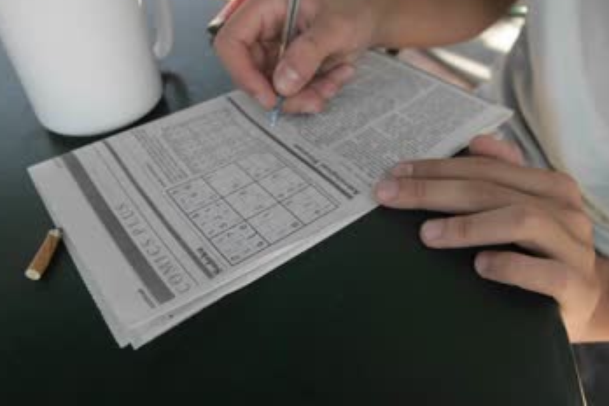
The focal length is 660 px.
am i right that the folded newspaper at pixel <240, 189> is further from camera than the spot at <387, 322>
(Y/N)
Y
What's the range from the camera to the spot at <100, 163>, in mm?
468 mm
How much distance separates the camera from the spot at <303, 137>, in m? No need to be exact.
0.50 m
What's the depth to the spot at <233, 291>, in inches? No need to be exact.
15 in
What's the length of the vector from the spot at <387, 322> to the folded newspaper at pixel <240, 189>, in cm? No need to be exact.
14 cm
